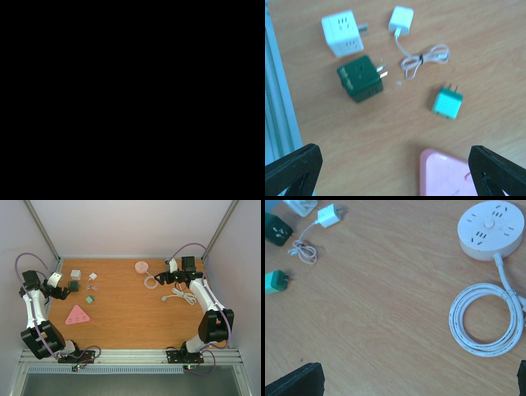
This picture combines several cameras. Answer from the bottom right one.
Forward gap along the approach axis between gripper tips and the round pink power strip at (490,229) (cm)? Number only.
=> 26.9
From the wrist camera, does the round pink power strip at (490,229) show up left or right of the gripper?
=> right
